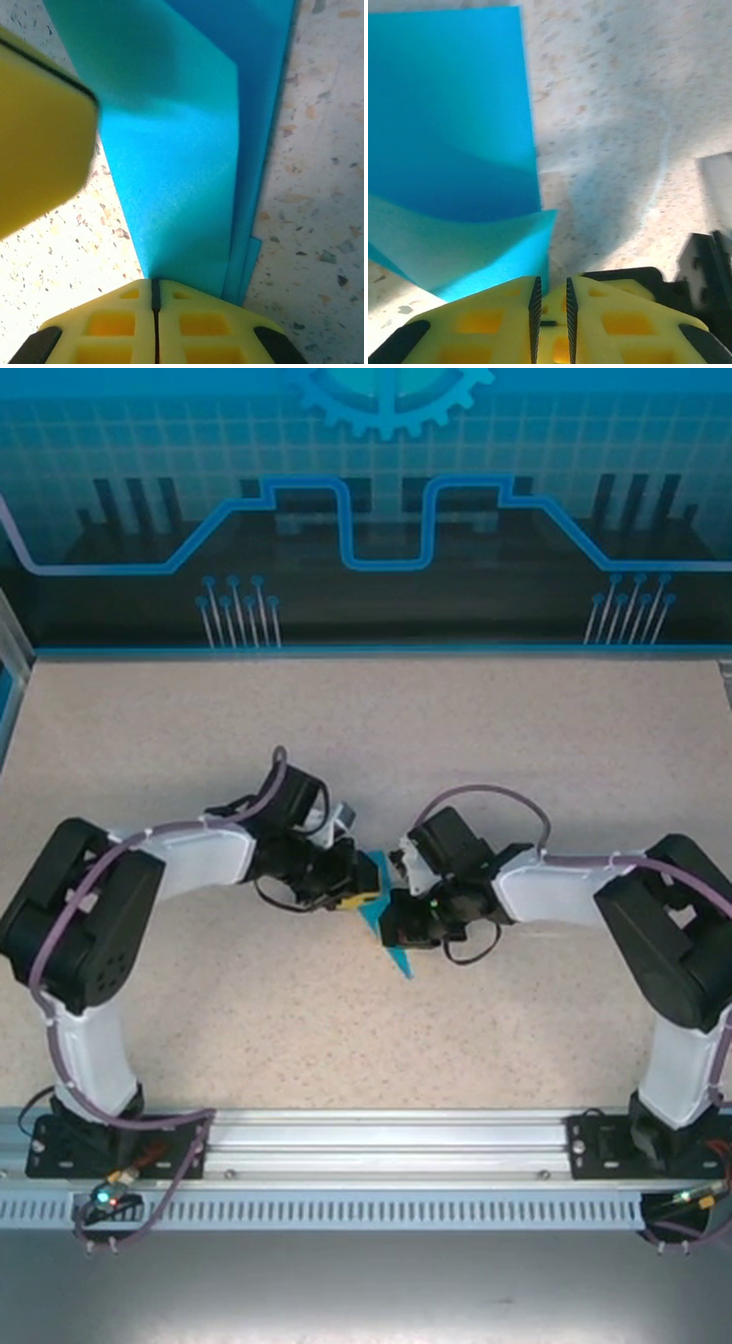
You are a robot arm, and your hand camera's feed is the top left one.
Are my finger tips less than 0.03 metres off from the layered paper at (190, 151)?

no

